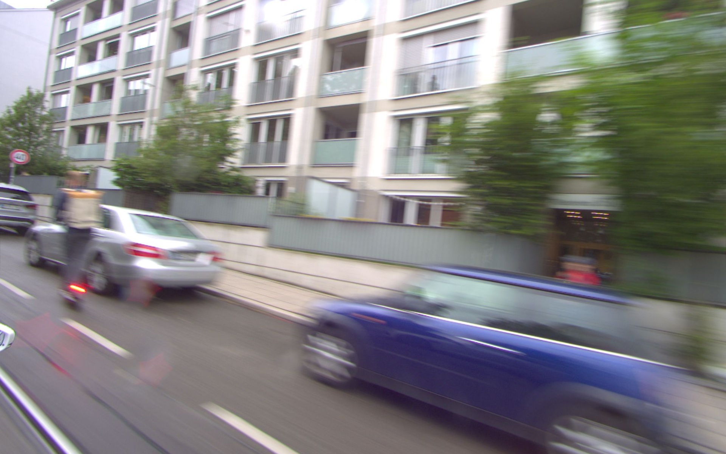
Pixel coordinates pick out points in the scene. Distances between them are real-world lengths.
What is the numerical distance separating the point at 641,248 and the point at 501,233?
2.33m

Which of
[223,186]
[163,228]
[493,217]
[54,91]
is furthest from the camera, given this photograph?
[54,91]

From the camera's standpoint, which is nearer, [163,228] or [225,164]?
[163,228]

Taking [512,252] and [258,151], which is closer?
[512,252]

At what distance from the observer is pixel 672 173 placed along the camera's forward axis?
19.6 feet

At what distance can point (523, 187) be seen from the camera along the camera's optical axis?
23.2 feet

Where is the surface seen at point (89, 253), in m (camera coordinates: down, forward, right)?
(0.23, 5.46, -4.02)

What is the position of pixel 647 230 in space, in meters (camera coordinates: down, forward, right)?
(-0.11, 6.60, 5.00)

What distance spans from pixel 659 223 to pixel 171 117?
14.0 meters

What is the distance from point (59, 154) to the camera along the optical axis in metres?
24.9

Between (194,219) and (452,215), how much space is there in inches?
438

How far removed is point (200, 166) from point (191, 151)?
1.84ft

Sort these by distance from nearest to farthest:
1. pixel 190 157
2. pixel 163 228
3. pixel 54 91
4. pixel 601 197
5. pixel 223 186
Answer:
pixel 163 228, pixel 601 197, pixel 190 157, pixel 223 186, pixel 54 91

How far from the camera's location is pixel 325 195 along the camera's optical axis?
41.2 feet

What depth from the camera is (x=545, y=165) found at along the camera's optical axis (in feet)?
25.6

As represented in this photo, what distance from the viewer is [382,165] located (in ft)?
44.4

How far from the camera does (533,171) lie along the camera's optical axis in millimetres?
7159

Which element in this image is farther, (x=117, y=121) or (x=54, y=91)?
(x=54, y=91)

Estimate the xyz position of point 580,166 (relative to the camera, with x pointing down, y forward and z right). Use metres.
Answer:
(-1.51, 8.29, 4.79)

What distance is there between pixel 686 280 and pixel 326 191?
949 centimetres

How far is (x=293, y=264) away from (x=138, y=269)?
421 centimetres

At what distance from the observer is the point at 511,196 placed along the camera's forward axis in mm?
7830

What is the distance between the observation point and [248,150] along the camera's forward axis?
58.3ft
